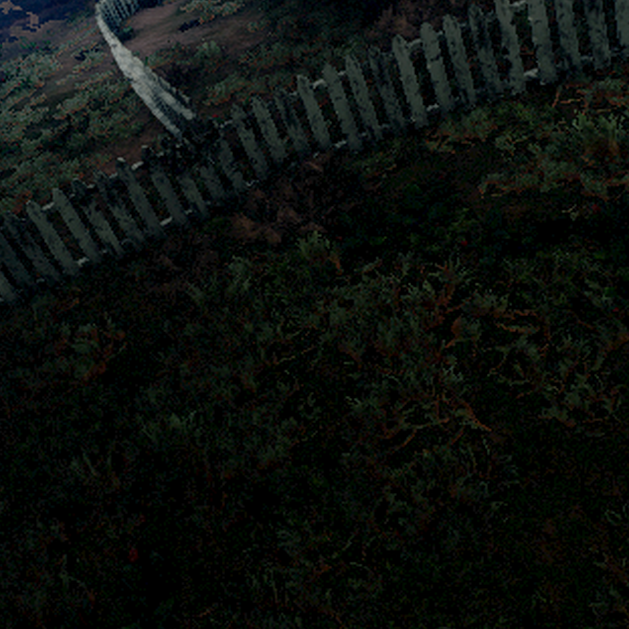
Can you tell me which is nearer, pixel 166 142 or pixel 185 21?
pixel 166 142

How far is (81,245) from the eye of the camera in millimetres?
6509

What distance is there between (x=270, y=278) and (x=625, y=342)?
8.83ft

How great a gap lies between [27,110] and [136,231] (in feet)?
28.8

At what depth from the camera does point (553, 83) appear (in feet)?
21.9

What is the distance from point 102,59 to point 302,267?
1199 cm

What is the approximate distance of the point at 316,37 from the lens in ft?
33.0

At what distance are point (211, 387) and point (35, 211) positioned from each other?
111 inches

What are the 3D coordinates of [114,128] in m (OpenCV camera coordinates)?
(-3.29, -3.03, 9.90)

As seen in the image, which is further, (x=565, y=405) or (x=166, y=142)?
(x=166, y=142)

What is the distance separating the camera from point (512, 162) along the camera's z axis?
5841 millimetres

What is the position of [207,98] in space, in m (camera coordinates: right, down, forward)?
(-1.71, -3.43, 9.74)

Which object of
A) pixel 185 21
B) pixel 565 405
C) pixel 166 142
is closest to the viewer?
pixel 565 405

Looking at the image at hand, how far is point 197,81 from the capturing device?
1061 centimetres

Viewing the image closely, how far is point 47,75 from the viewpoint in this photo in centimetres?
1534

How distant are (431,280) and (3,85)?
1560 cm

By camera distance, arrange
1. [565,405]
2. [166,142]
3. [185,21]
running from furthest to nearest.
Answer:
[185,21], [166,142], [565,405]

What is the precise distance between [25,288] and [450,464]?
4810 mm

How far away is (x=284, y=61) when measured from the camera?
381 inches

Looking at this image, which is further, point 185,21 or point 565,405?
point 185,21

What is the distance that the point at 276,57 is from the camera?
993 cm

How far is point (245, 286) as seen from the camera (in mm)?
5294

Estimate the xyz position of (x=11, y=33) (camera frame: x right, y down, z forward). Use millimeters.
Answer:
(-11127, -10227, 21057)
